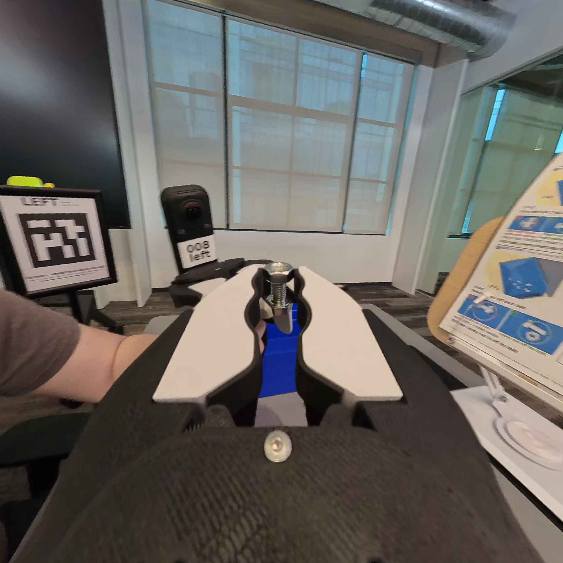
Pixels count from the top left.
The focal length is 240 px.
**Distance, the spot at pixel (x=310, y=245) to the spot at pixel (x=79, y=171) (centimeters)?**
242.2 centimeters

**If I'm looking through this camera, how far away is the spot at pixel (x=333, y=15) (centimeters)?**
235.2 centimeters

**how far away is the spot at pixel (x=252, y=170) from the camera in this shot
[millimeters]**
2758 millimeters

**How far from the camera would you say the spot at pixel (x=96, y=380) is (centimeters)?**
35.5 centimeters

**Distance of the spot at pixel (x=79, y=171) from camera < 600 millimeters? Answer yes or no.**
No

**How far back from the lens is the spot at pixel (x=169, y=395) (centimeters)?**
6.4 centimeters

